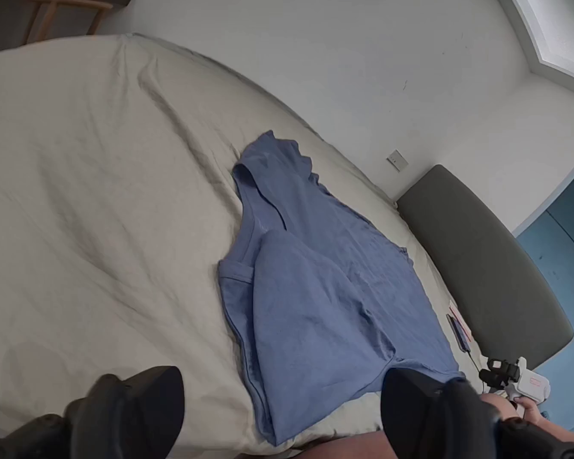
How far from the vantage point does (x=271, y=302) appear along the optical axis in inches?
8.38

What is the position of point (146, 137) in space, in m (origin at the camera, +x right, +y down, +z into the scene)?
(-0.190, -0.132, 0.286)

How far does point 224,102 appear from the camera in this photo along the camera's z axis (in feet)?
2.103

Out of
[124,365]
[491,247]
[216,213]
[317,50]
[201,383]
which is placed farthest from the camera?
[317,50]

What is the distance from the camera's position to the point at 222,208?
11.56 inches

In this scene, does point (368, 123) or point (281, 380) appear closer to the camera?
point (281, 380)

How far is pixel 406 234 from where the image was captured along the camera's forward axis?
119.0 centimetres

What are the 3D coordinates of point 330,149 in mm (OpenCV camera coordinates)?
(249, -464, 1346)

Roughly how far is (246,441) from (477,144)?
2076mm

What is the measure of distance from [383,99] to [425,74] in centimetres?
36.0

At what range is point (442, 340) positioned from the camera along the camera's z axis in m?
0.543

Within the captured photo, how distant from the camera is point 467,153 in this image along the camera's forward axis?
4.762ft

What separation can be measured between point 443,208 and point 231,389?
5.477ft

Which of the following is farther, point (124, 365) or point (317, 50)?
point (317, 50)

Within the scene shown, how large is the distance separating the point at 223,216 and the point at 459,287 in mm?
1332

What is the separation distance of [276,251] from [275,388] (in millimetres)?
141

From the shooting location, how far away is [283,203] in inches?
16.23

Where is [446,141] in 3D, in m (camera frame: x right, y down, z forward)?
(1.190, -0.701, 1.518)

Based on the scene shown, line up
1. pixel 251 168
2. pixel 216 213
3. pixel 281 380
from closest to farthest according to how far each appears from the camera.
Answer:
pixel 281 380 → pixel 216 213 → pixel 251 168

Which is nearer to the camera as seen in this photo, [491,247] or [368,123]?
[491,247]

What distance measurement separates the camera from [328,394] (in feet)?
0.548

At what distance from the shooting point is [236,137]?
501mm

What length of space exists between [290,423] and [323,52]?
5.041ft
